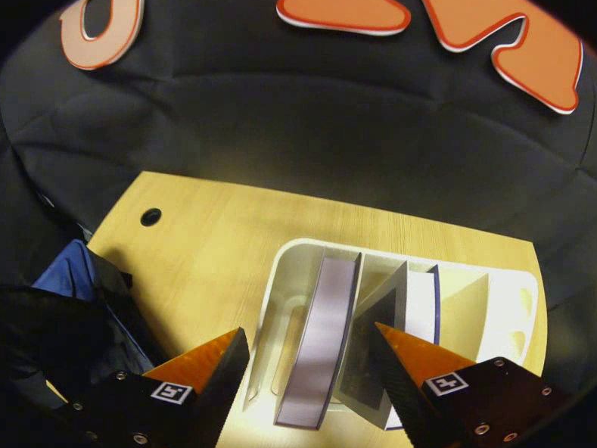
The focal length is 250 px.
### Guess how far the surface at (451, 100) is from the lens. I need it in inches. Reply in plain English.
Looking through the camera, the surface at (451, 100) is about 7.4in away.

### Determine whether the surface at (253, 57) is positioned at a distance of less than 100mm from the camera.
no

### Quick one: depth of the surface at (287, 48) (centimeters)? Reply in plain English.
From where the picture was taken, the surface at (287, 48) is about 17.9cm away.

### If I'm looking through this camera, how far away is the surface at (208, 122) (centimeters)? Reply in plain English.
From the lens, the surface at (208, 122) is about 31.8cm away.

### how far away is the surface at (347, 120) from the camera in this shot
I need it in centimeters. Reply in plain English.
Looking through the camera, the surface at (347, 120) is about 26.9cm away.

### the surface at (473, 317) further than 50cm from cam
no

